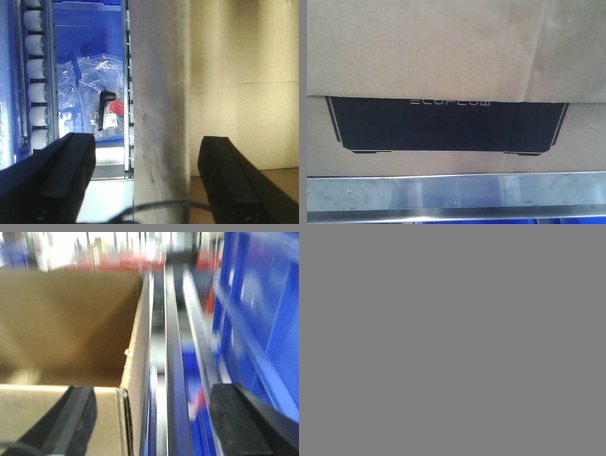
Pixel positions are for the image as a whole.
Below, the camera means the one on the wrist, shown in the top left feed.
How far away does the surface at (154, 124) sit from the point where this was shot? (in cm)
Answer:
11.0 cm, roughly.
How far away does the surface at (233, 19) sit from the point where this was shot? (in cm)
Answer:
33.0 cm, roughly.
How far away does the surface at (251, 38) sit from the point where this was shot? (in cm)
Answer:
33.7 cm, roughly.
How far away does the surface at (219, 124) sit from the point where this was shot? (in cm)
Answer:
33.5 cm, roughly.
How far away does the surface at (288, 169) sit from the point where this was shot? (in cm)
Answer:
35.7 cm, roughly.
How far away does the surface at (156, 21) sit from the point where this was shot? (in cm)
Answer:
9.5 cm, roughly.
